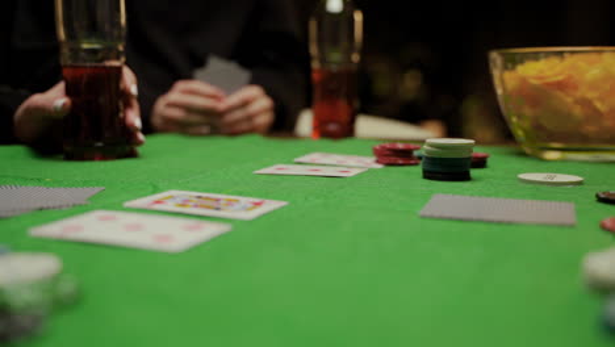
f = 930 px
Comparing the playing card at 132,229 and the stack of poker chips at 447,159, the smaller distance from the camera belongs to the playing card.
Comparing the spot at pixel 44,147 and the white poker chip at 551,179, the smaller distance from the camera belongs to the white poker chip at 551,179.
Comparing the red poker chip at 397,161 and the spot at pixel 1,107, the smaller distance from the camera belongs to the red poker chip at 397,161.
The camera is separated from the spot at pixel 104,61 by 78.8 cm.
